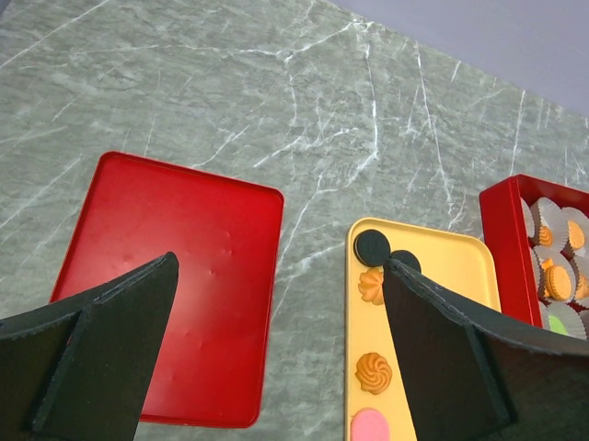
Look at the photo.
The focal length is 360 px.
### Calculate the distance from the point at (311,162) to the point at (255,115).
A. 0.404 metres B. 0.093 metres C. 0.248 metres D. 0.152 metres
B.

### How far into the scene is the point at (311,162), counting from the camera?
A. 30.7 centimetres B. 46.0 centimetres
B.

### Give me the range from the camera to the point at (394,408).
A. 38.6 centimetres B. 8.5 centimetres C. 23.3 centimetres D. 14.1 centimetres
A.

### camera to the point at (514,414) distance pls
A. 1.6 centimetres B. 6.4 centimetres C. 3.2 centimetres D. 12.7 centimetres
B.

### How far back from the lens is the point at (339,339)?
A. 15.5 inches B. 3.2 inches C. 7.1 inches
A.

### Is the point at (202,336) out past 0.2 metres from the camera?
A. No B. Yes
B.

